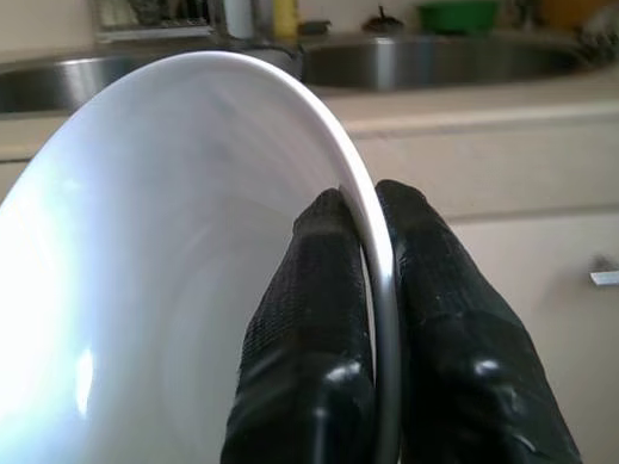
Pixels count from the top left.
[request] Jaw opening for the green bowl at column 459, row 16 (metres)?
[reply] 0.050 m
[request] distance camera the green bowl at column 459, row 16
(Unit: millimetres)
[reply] 778 mm
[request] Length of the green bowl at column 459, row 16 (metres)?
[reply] 0.123 m
